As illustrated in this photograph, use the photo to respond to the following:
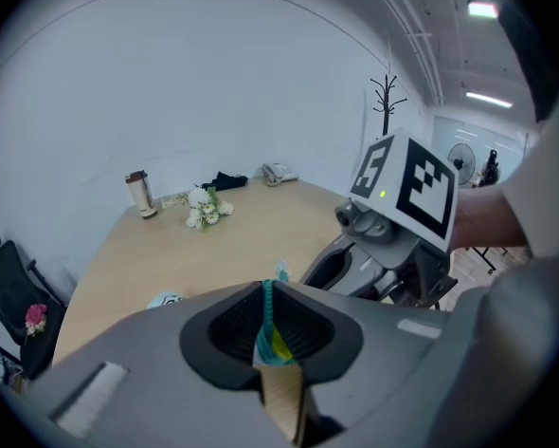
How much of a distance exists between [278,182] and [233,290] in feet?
2.327

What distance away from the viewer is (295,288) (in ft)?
0.329

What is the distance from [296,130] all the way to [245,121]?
1.226 ft

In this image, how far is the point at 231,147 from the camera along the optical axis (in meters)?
0.725

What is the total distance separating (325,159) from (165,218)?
4.019 ft

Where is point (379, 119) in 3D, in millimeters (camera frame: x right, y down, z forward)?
(1260, -1266, 1306)

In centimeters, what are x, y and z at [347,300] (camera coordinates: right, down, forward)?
(3.8, 4.3, 7.1)

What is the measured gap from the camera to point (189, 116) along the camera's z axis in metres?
0.527

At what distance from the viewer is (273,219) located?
45.5 centimetres

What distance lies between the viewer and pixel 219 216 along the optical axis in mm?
465

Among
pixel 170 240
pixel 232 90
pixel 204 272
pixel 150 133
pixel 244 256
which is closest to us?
pixel 204 272

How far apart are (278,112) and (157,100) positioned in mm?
693

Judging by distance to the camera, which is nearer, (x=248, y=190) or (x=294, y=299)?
(x=294, y=299)

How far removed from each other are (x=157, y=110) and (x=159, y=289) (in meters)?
0.789

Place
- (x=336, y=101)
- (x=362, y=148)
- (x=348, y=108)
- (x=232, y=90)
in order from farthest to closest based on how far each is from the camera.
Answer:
(x=362, y=148)
(x=348, y=108)
(x=336, y=101)
(x=232, y=90)

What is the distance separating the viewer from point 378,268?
0.303 feet

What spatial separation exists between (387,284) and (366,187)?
0.077 meters

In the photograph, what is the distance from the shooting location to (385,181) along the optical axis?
3.30 inches

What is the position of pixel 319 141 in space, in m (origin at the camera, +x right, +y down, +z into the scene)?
(0.335, -0.662, 1.036)

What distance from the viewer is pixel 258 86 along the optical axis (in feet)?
2.031

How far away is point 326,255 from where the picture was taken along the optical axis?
0.156m

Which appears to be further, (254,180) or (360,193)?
(254,180)

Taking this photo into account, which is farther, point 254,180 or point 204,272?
point 254,180
